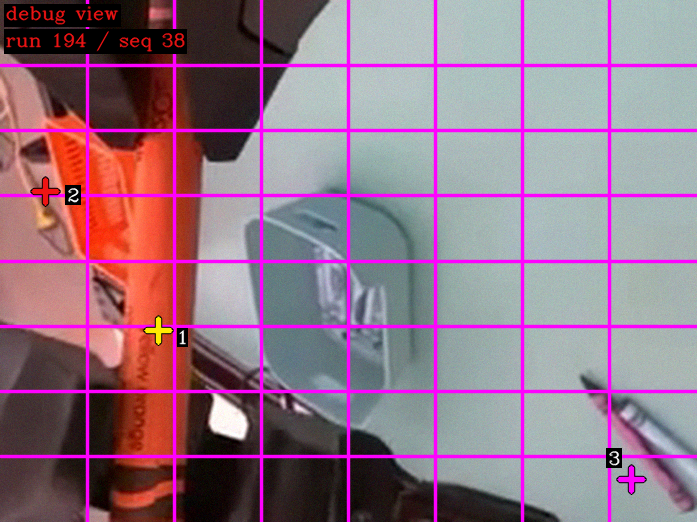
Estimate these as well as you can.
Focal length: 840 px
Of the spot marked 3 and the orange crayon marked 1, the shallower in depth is the orange crayon marked 1.
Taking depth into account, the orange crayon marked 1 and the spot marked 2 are 3254 millimeters apart.
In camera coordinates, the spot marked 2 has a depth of 3130 millimeters.
